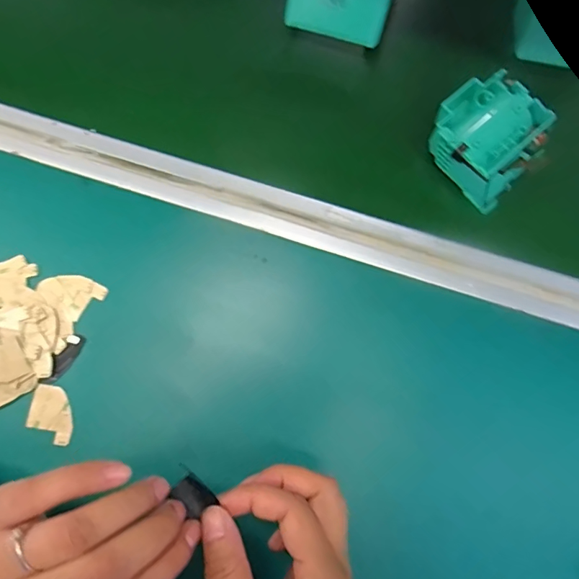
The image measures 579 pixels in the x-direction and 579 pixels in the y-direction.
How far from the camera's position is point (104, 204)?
1.202 feet

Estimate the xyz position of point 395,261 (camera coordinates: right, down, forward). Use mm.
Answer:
(81, -21, 341)

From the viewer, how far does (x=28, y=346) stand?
0.308 metres

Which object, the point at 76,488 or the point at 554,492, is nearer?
the point at 76,488

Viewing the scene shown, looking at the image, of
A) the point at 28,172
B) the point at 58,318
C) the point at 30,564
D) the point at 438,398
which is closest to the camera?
the point at 30,564

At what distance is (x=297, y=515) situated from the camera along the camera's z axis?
0.731 ft

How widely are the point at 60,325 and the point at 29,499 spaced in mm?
159

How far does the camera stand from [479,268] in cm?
33.5

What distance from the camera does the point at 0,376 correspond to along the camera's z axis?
0.301 meters

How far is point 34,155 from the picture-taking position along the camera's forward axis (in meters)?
0.351

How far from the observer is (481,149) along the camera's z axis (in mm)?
319

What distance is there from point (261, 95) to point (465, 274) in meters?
0.235

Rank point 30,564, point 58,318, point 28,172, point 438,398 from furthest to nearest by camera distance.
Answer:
point 438,398 → point 28,172 → point 58,318 → point 30,564

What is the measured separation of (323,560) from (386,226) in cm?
22.8

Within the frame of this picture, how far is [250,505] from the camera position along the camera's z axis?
22.8 centimetres

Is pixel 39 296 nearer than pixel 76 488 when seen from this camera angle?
No

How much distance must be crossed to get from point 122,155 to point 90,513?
0.887 ft

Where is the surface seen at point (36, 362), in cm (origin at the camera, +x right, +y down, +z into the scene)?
(-17.6, 5.1, 30.8)

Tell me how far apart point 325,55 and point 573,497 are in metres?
0.408

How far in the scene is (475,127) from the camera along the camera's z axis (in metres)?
0.335

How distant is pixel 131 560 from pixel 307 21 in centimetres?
37.8

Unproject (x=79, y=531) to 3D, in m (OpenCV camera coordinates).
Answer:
(-0.085, 0.098, 0.180)

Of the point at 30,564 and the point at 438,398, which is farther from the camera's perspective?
the point at 438,398
